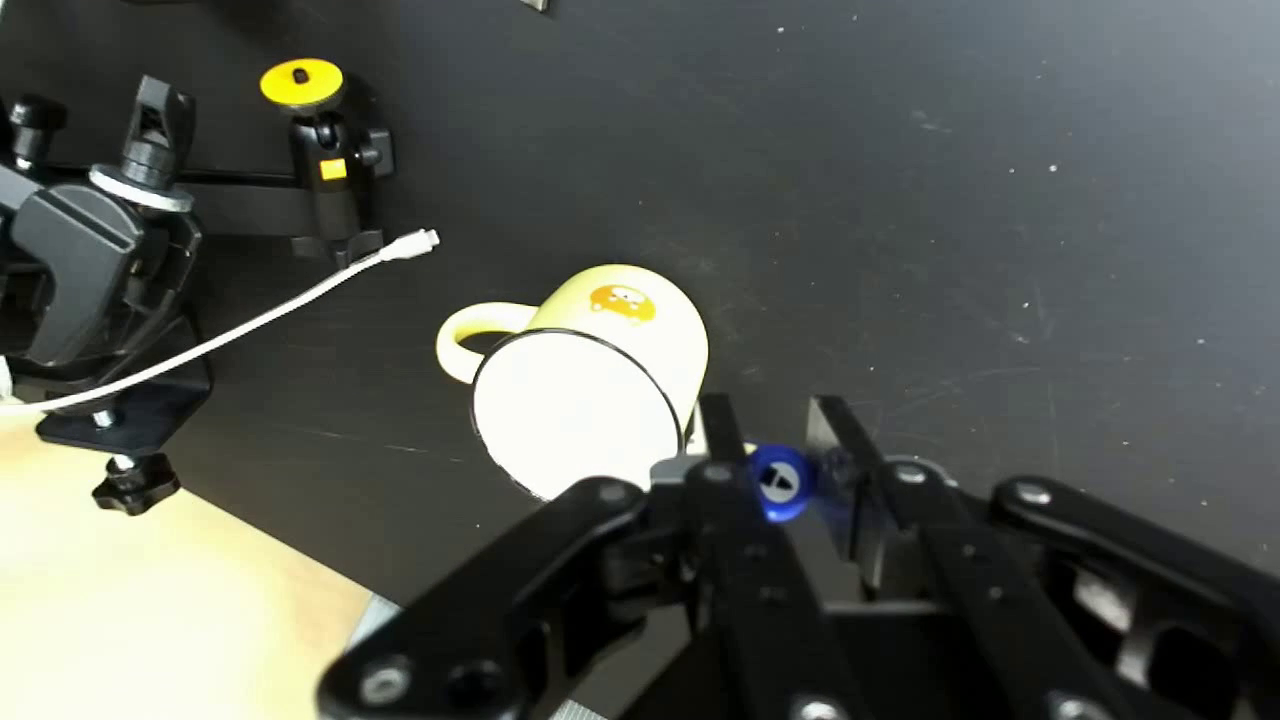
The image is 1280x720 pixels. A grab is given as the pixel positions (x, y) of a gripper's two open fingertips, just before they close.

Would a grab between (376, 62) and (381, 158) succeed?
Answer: No

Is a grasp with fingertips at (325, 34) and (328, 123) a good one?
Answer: Yes

